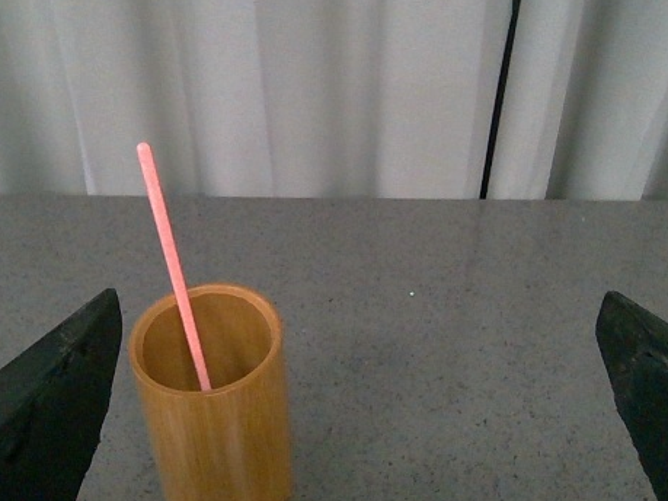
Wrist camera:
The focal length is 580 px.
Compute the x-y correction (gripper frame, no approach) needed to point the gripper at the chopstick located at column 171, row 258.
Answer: 7.9cm to the left, 12.7cm down
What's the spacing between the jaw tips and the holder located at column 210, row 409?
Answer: 19.9cm
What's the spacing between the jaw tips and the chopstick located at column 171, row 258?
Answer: 23.0cm
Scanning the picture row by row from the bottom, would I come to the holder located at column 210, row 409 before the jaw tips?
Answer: yes
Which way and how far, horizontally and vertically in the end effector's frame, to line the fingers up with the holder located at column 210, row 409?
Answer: 5.1cm to the left, 16.1cm down
